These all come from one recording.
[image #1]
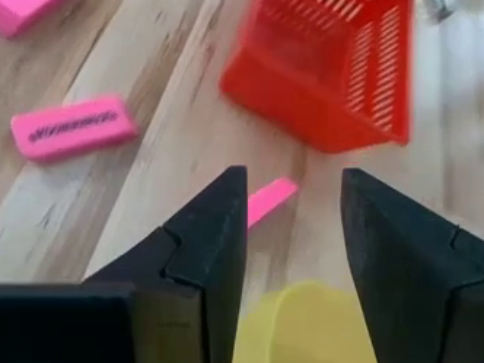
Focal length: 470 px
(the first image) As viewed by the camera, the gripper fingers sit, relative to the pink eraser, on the right.
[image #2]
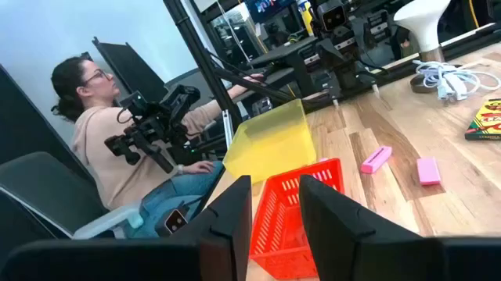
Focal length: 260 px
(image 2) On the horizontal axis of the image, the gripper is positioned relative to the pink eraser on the left.
